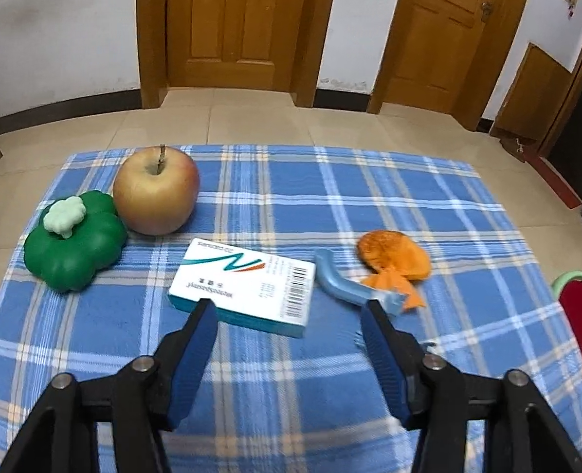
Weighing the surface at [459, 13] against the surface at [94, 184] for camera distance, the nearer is the surface at [94, 184].
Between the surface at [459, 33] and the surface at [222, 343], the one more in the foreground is the surface at [222, 343].
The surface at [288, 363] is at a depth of 0.18 meters.
